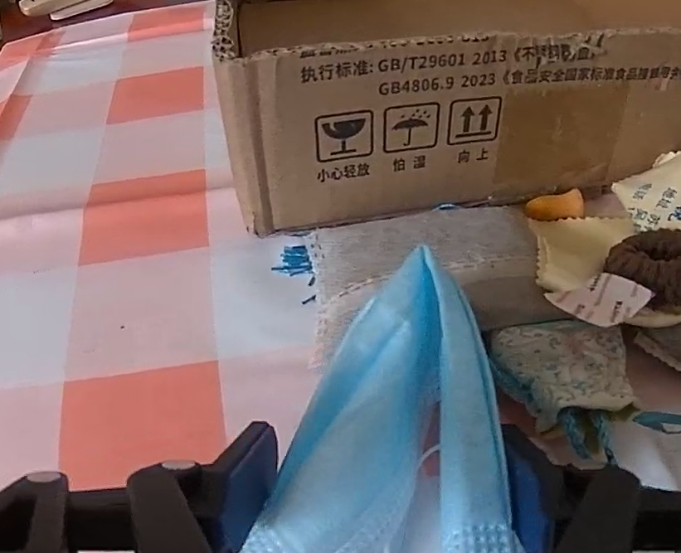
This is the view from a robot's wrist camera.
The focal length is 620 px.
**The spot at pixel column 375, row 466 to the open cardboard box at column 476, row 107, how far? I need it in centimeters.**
14.1 centimetres

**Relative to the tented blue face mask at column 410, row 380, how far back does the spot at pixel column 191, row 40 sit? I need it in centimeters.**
24.9 centimetres

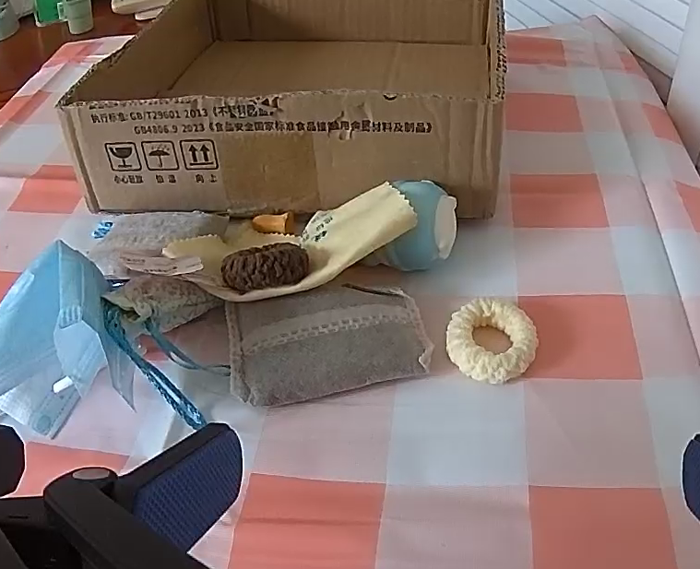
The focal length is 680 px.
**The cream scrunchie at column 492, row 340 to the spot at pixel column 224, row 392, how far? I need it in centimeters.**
12.6 centimetres

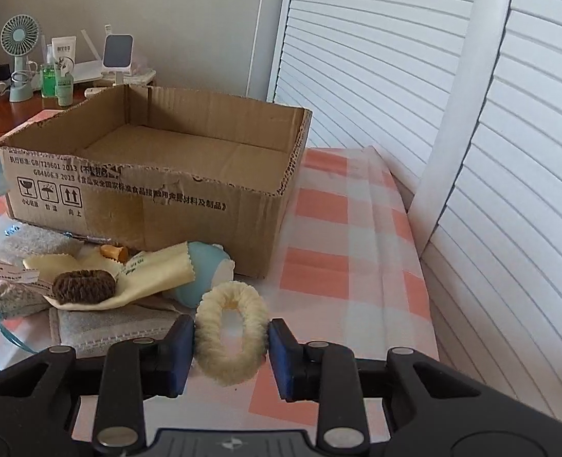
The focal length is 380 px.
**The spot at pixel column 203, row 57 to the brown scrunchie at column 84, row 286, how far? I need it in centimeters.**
95.7 centimetres

